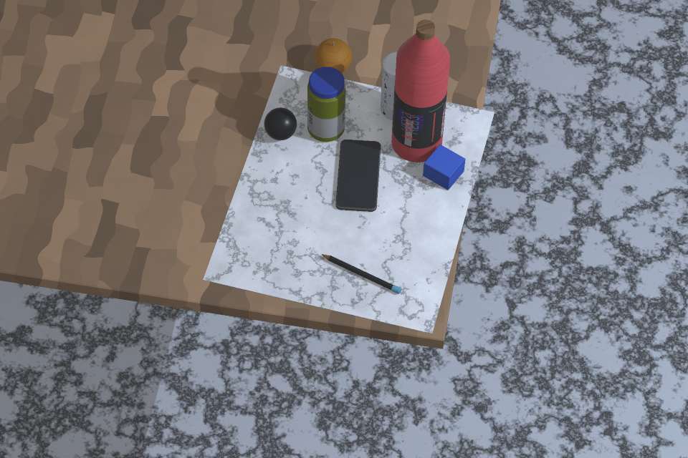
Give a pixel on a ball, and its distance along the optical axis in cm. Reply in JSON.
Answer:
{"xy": [280, 124], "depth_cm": 339.9}

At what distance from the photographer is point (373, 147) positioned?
3428 mm

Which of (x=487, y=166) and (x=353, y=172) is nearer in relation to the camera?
(x=353, y=172)

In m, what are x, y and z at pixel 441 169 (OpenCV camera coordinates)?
(0.164, -0.100, 3.365)

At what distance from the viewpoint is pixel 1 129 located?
3447 millimetres

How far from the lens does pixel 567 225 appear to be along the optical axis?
411.7cm

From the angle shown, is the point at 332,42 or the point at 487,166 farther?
the point at 487,166

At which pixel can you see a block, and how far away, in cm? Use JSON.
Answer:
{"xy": [443, 167], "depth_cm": 336.8}

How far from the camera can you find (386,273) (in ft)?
10.808

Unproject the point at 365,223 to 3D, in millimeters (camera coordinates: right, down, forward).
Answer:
(36, -9, 3349)

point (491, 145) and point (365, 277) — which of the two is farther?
point (491, 145)

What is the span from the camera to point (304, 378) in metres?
3.905

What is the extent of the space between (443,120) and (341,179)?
0.655 feet

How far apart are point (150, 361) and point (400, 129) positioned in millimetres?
851

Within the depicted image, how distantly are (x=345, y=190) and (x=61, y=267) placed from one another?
0.495 meters

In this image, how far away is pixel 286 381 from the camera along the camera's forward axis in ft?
12.800

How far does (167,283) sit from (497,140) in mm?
1171

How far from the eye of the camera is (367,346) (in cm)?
394.8

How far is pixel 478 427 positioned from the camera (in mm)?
3851
